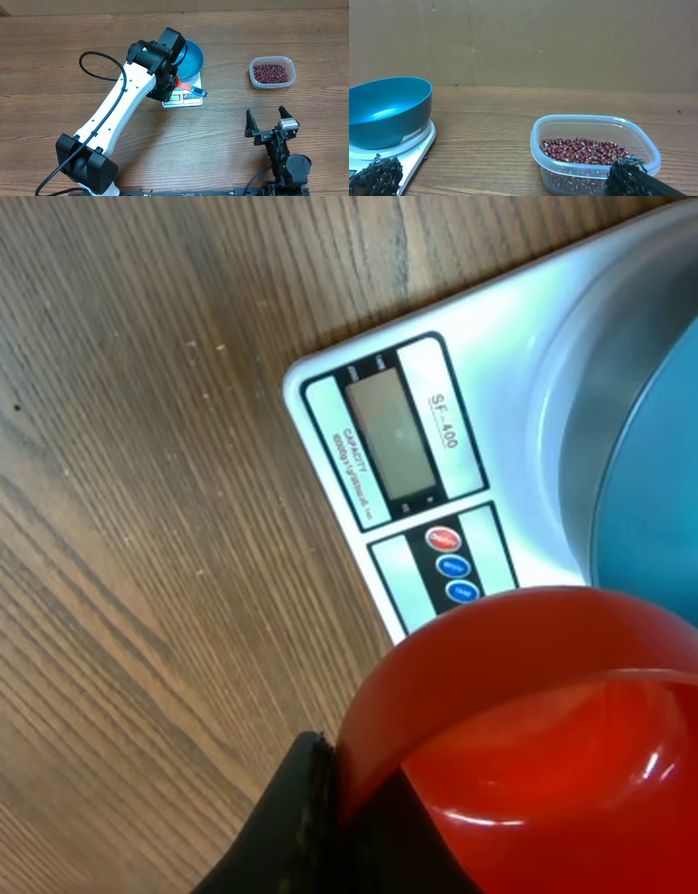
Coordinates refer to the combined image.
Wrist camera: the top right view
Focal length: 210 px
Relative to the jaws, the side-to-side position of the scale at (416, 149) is 0.151 m left.
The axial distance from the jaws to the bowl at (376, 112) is 0.289 m.
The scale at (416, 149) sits 0.353 m from the camera.
